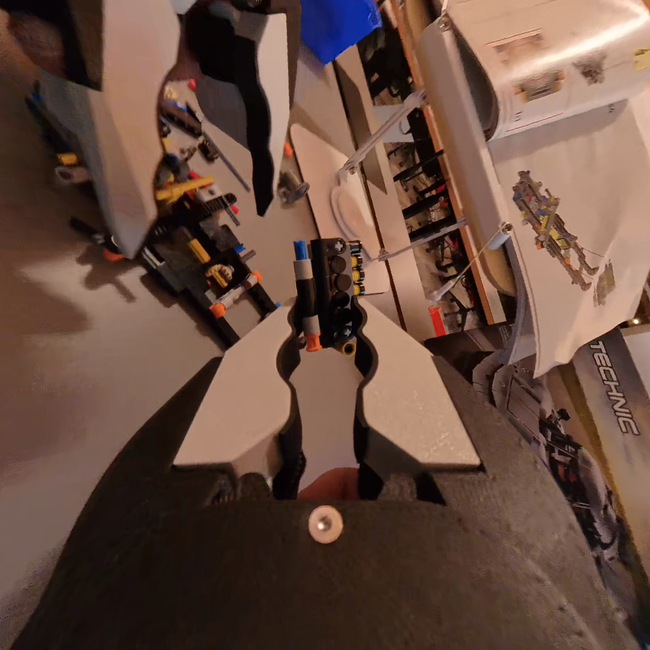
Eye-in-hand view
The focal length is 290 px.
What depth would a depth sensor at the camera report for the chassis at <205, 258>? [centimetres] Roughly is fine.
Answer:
~20 centimeters
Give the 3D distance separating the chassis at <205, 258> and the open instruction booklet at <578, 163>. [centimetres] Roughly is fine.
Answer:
~38 centimeters
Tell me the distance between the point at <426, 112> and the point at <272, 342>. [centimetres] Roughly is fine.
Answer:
~208 centimeters
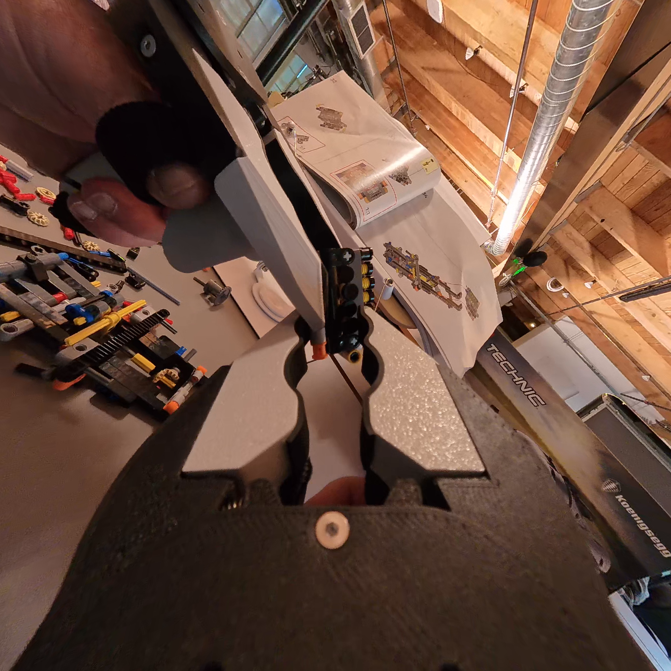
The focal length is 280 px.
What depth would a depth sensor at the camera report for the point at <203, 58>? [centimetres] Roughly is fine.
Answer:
~10 centimeters
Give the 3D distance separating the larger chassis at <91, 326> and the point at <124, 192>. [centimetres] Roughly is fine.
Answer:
~11 centimeters
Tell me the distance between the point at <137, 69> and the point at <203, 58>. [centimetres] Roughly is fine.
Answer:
~2 centimeters
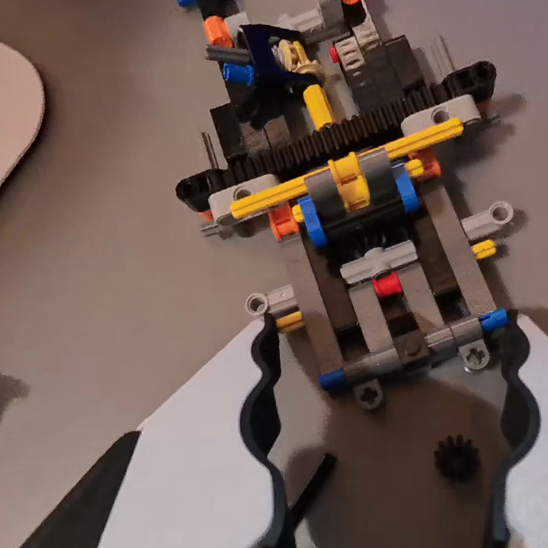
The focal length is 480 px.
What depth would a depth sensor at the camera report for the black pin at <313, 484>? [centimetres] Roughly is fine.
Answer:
~14 centimeters
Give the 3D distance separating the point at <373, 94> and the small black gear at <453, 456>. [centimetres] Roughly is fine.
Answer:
~12 centimeters
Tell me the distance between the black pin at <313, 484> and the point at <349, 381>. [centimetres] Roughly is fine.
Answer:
~3 centimeters
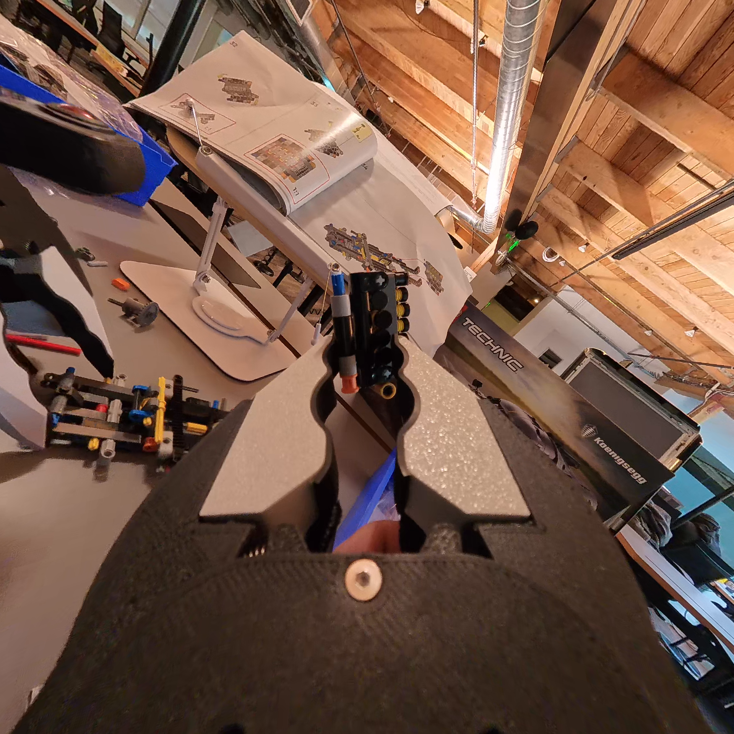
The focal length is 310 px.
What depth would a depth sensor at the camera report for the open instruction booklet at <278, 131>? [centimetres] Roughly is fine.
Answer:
~37 centimeters
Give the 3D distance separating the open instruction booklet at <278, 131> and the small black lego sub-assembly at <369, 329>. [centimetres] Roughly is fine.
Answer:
~38 centimeters
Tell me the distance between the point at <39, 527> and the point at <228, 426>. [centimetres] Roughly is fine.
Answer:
~18 centimeters
